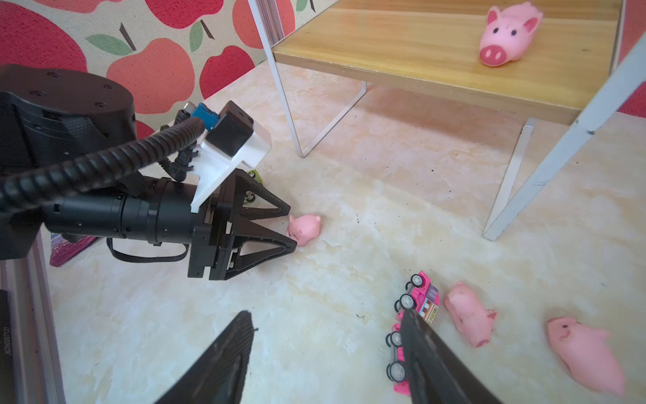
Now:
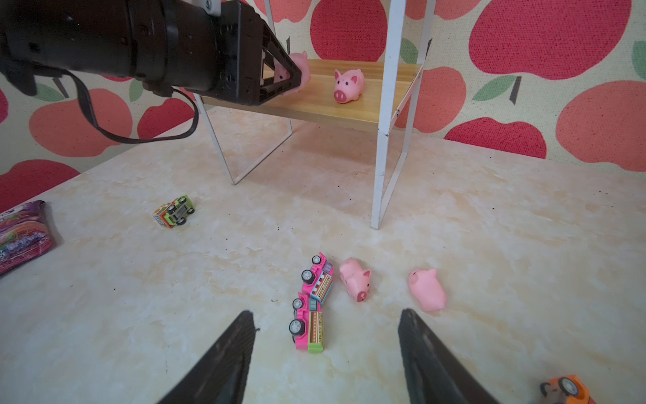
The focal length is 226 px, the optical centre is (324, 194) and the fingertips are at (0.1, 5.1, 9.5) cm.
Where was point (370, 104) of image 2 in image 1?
[549, 70]
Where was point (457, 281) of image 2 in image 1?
[630, 343]
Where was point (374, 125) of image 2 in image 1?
[568, 112]
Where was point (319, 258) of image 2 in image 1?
[421, 279]
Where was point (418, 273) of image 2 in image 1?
[571, 328]
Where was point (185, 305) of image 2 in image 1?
[263, 301]
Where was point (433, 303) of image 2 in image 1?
[602, 380]
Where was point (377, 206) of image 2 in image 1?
[499, 211]
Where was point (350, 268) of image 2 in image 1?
[467, 303]
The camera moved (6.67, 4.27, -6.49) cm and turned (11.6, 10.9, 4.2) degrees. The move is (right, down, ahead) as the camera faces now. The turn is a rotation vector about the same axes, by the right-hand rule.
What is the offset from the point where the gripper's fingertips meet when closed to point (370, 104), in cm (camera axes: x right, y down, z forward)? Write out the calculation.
Match in image 1: (549, 70)
Lens distortion: small
With the camera's turn undone = (549, 70) rotated by (-11.6, -10.9, -4.2) degrees = (457, 126)
Disparity in x = 457 - 370 = 87 px
Pixels from centre = 457 - 324 = 133 px
Depth = (focal length · move right - pixels from centre · move ahead) / disparity = (226 · 6.67 - 133 · (-6.49)) / 87 = (1507.42 - (-863.17)) / 87 = 2370.59 / 87 = 27.2 cm
Right of the camera ≈ 5.6 cm
Down from the camera ≈ -10.1 cm
From the fingertips = (right, down, depth) - fingertips = (5.6, -10.1, 27.2) - (0.1, 5.1, 9.5) = (5.5, -15.2, 17.7) cm
Would closing now pinch that exact spot? no
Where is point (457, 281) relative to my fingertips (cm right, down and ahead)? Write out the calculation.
Match in image 1: (630, 343)
Lens distortion: small
With the camera's turn undone = (630, 343) rotated by (-11.6, -10.9, -4.2) degrees = (572, 354)
Disparity in x = 572 - 457 = 115 px
Pixels from centre = 572 - 324 = 248 px
Depth = (focal length · move right - pixels from centre · move ahead) / disparity = (226 · 6.67 - 248 · (-6.49)) / 115 = (1507.42 - (-1609.52)) / 115 = 3116.94 / 115 = 27.1 cm
Right of the camera ≈ 16.0 cm
Down from the camera ≈ 9.7 cm
From the fingertips = (right, down, depth) - fingertips = (16.0, 9.7, 27.1) - (0.1, 5.1, 9.5) = (15.9, 4.6, 17.6) cm
Would closing now pinch that exact spot? no
